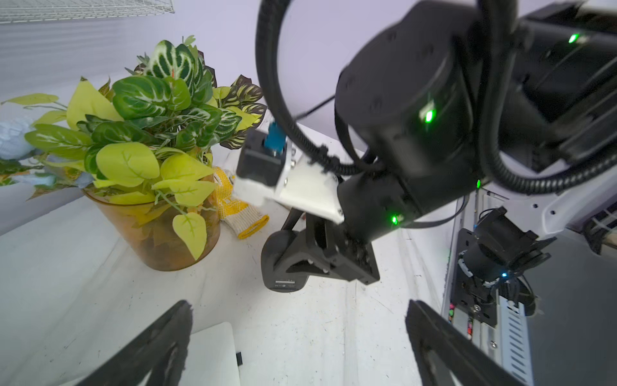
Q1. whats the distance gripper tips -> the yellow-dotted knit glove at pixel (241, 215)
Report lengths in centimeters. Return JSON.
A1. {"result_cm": 39.3}

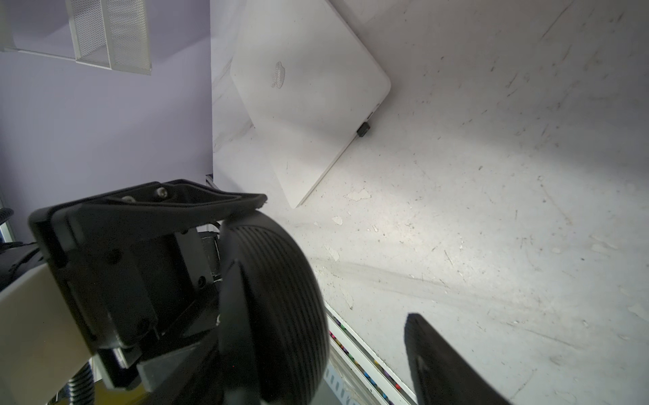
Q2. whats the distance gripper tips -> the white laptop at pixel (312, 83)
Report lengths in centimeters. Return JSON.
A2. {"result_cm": 26.2}

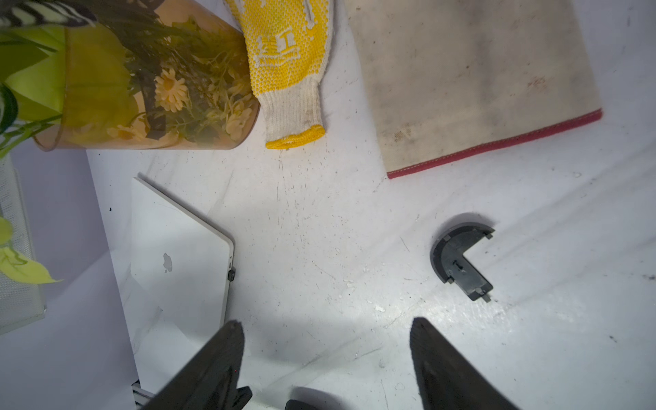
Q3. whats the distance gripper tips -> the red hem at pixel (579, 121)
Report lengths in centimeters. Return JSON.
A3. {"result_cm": 18.5}

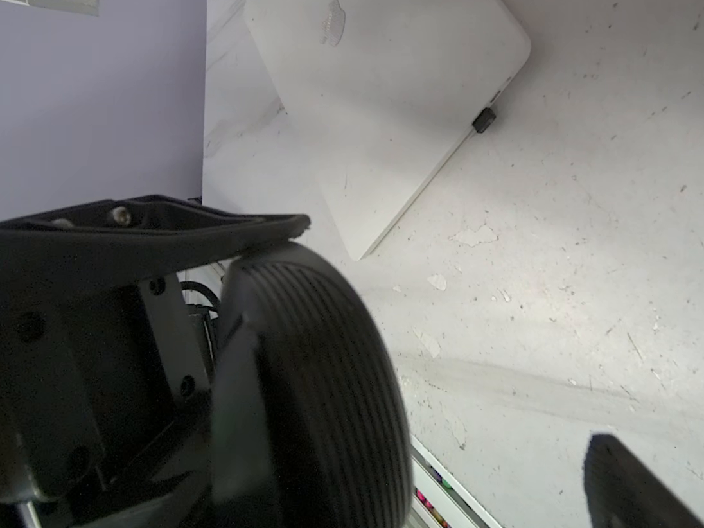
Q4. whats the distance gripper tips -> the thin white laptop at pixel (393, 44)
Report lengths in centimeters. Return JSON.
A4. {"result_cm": 26.8}

